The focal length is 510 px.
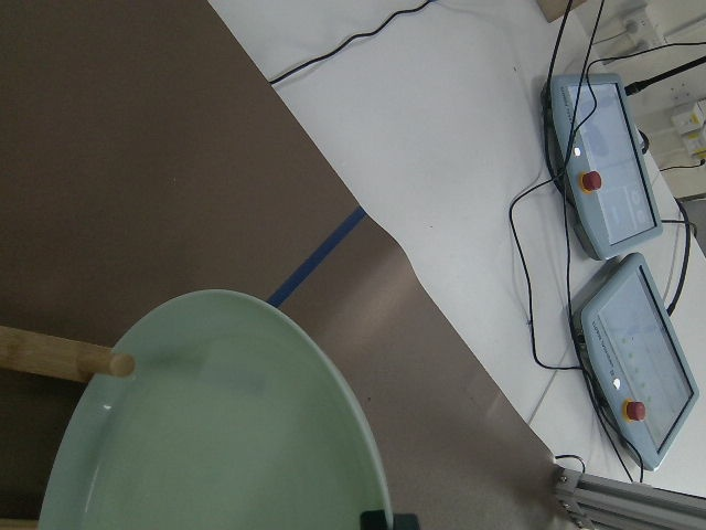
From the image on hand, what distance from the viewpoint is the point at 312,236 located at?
43.2cm

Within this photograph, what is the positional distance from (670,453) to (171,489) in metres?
0.96

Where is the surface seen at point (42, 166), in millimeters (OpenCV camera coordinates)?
(-199, -65, 328)

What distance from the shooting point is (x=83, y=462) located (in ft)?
0.89

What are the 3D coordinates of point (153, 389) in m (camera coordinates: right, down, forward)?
(-0.103, 0.063, 0.265)

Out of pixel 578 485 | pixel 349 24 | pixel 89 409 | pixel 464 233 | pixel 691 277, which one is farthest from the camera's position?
pixel 691 277

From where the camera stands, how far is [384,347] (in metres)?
0.46

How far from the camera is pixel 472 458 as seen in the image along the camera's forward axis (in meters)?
0.50

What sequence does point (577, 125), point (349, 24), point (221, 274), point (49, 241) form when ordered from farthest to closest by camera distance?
point (577, 125) → point (349, 24) → point (221, 274) → point (49, 241)

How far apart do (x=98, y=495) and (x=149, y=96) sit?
26.4 cm

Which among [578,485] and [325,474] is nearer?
[325,474]

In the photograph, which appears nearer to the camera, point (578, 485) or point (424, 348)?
point (424, 348)

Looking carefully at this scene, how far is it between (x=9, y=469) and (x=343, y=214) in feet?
0.97

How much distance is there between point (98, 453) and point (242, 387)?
100 mm

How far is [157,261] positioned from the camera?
0.36 m

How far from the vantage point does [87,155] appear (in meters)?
0.34

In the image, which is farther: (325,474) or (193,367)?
(193,367)

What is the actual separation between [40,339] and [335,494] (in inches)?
6.77

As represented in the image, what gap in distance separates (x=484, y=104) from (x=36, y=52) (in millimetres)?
577

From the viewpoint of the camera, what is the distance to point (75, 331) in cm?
32.7

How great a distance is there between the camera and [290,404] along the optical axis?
22.5 cm

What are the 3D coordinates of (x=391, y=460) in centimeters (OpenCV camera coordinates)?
(3.3, 17.0, 44.8)

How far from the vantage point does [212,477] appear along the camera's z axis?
24.0cm
